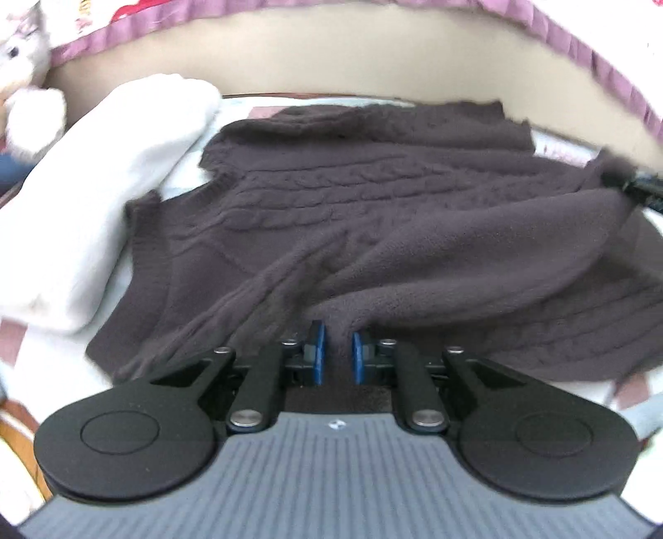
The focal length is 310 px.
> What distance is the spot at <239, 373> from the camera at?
About 9.3 cm.
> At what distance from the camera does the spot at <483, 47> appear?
About 32.2 cm.
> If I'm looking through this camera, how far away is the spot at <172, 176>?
About 32.0 cm.
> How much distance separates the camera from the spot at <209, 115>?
About 36.0 cm.
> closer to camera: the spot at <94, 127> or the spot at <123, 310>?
The spot at <123, 310>.
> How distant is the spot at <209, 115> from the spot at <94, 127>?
About 15.9 cm.
